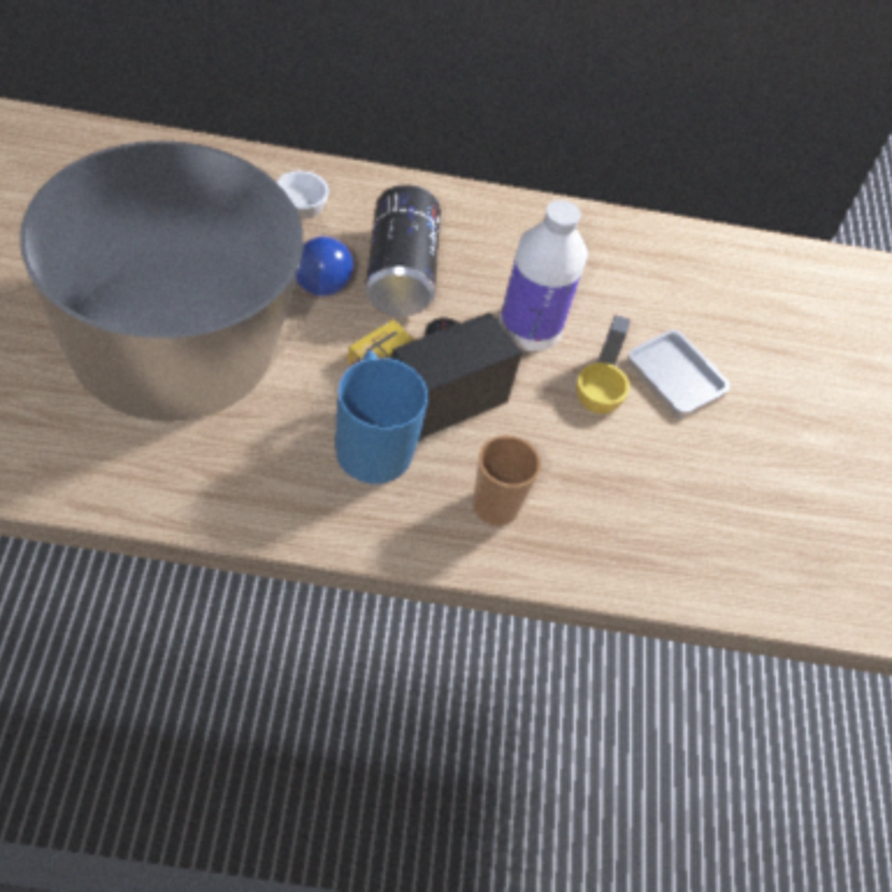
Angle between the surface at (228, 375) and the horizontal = 80°
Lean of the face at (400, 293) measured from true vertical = 0°
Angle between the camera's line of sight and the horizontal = 53°
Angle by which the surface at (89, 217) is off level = 81°
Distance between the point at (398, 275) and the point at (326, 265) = 6.9 centimeters
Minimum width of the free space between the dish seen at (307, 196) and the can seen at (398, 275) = 5.3 centimeters
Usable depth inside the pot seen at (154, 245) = 12.8 centimeters
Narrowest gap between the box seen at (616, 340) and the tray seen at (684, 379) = 1.1 centimeters
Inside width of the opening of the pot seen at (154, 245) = 22.0 centimeters
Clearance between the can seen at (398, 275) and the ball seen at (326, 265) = 1.4 centimeters
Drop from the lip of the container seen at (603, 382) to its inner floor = 1.6 centimeters
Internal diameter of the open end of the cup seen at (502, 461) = 4.7 centimeters
